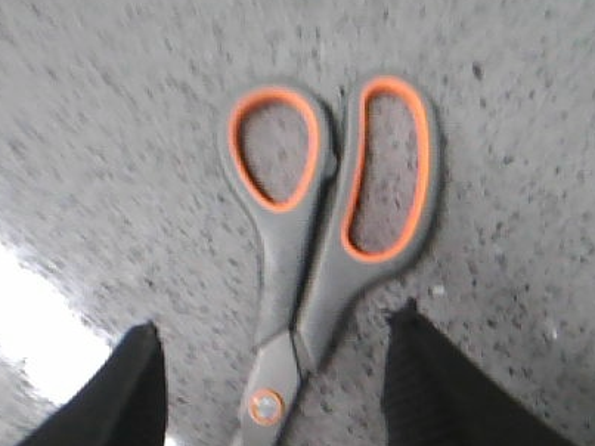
the scissors seen at (310,281) left-right relation to gripper - Right
approach-axis distance from the jaw tips to the scissors seen at (310,281) - 4 inches
